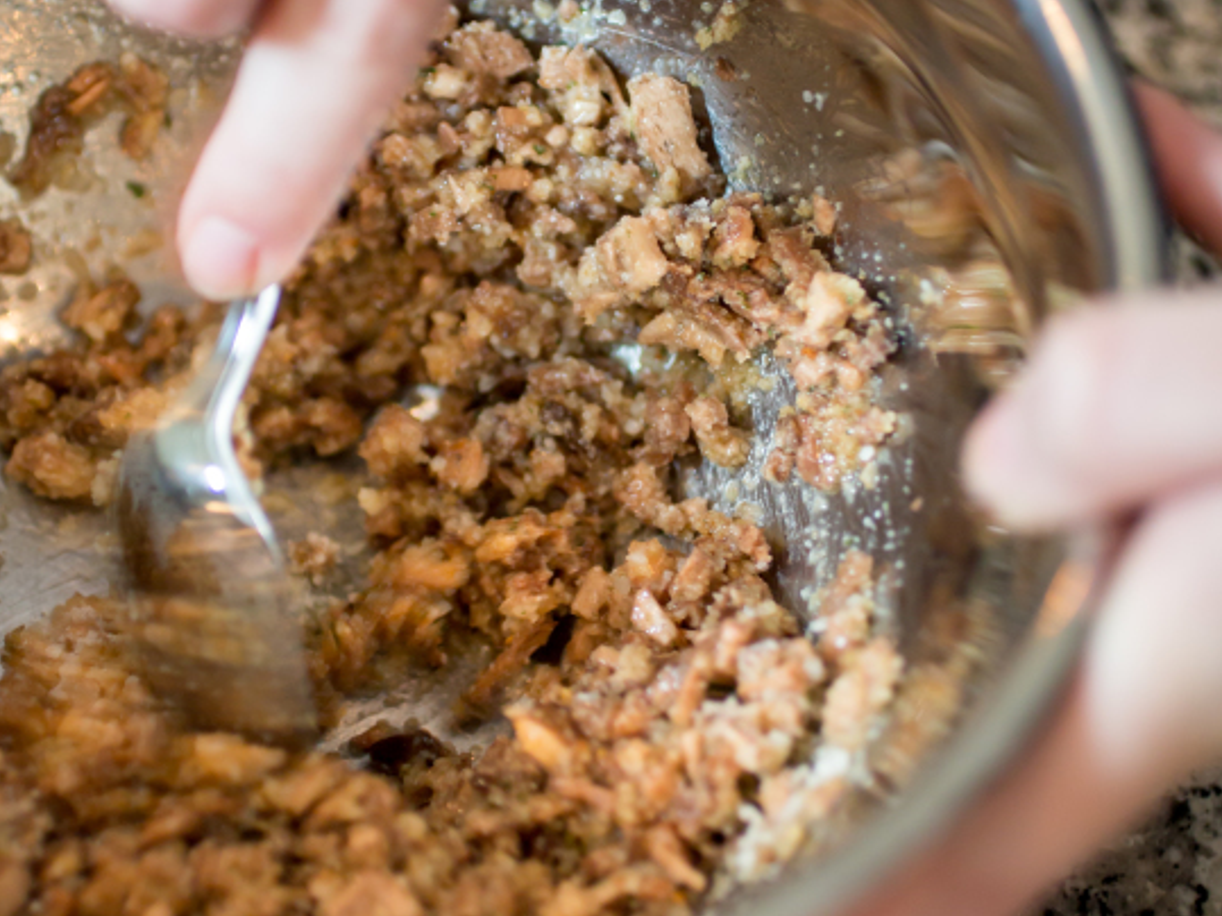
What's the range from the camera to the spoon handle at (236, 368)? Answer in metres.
Estimated at 0.360 metres.

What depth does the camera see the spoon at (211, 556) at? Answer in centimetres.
The depth is 35.8 centimetres.

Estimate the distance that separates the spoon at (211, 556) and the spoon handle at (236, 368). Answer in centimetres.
About 2.8 centimetres, straight-line.

